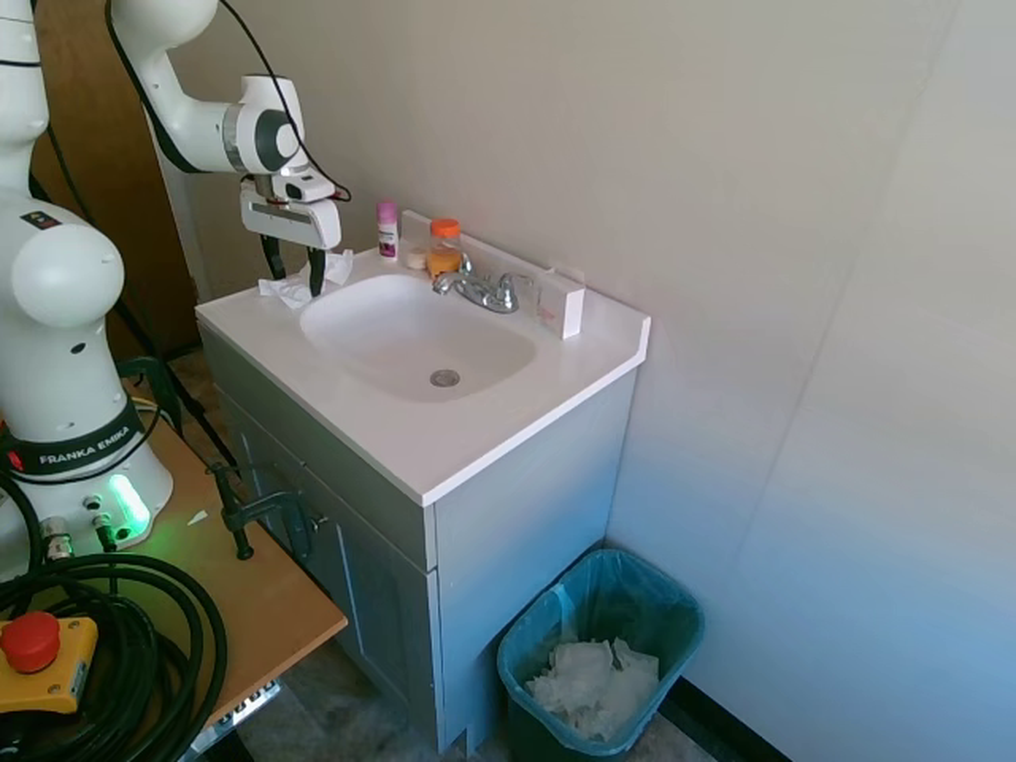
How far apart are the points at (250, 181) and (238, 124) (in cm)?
21.3
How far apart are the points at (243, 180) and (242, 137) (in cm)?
22.4
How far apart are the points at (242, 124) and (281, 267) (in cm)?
30.8
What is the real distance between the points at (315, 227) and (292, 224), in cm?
5.2
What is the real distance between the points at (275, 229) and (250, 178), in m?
0.095
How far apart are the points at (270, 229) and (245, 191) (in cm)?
7.5
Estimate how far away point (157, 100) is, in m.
0.815
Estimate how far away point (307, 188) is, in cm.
97.1
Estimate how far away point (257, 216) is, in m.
1.063
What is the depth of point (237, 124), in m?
0.855
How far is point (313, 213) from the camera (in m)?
0.982
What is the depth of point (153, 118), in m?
0.841
